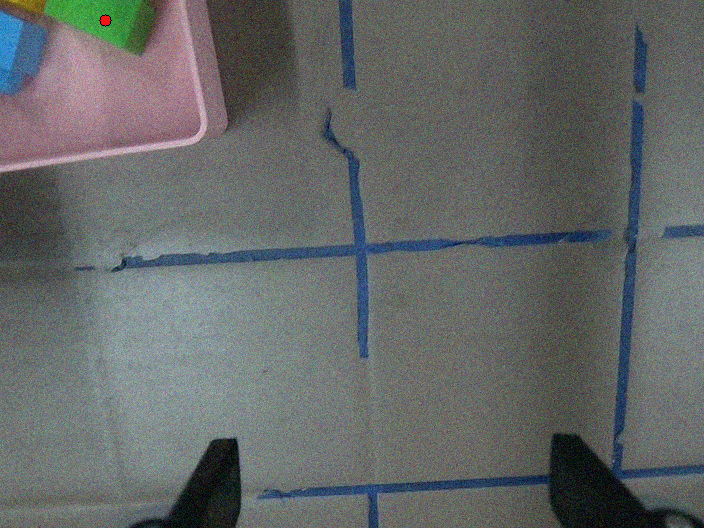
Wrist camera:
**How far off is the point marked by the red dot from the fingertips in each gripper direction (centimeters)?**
left: 19.5 centimeters, then up: 21.1 centimeters, then forward: 23.7 centimeters

